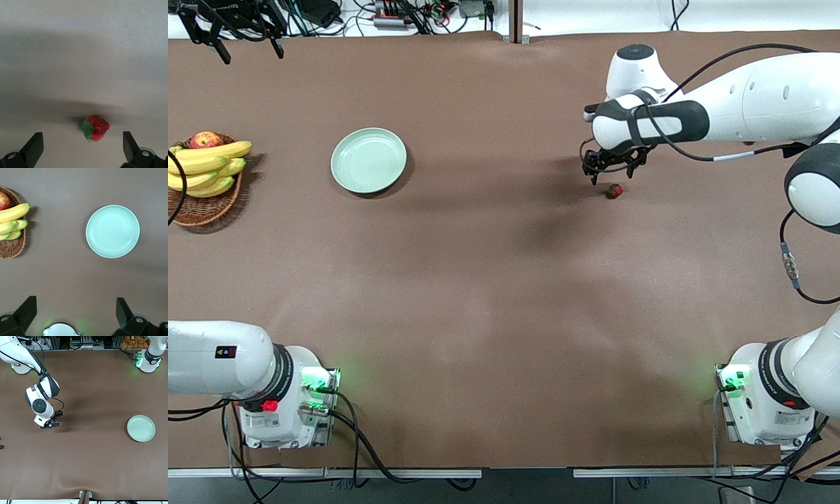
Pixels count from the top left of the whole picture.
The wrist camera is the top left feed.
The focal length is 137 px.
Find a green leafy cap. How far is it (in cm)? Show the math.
Location: (87, 129)
Edge pixels: (88, 117), (88, 140)
Size in pixels = 140 - 117 = 23 px
Actual size: about 2.9 cm
Distance from the camera = focal length * actual size / size in pixels = 137 * 2.9 / 23 = 17.3 cm
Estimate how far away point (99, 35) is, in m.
0.156
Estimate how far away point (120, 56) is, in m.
0.163
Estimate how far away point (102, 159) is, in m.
0.218
